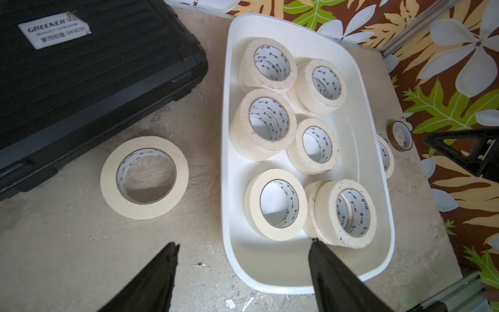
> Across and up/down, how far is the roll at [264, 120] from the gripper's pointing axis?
right 37mm; down 29mm
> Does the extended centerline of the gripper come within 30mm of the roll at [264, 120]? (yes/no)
no
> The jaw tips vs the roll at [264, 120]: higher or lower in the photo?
lower
